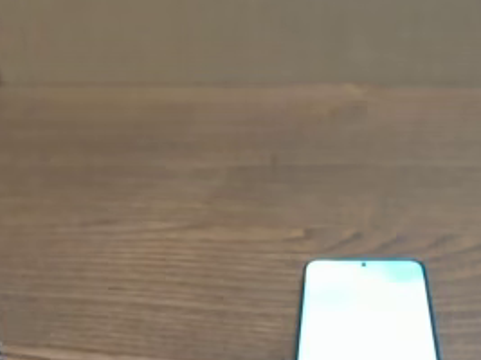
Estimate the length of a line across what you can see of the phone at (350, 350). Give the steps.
True size ≈ 7.3 cm
Edges: (298, 350), (438, 350)
Size in the image = 438 − 298 = 140 px
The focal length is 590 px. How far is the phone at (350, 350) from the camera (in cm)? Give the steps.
Depth = focal length × true size / size in the image = 590 × 7.3 / 140 = 30.8 cm
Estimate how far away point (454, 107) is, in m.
0.57
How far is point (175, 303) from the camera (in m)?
0.36
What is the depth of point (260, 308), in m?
0.35
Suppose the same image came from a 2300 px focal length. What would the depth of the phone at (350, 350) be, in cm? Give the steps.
Depth = focal length × true size / size in the image = 2300 × 7.3 / 140 = 119.9 cm
